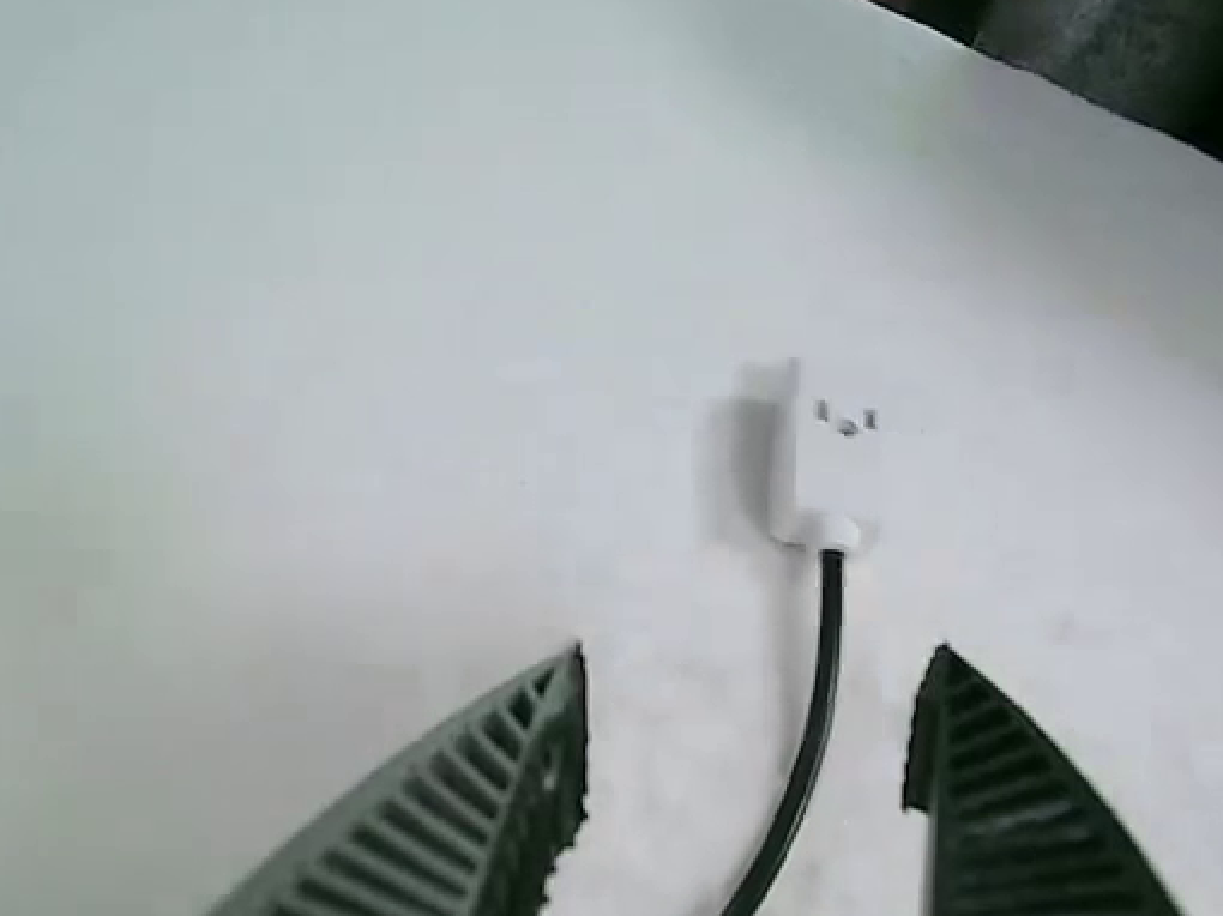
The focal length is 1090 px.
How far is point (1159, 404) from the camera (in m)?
0.278
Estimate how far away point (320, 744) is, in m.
0.198
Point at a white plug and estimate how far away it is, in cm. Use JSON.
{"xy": [826, 466], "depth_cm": 24.2}
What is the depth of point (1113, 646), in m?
0.235
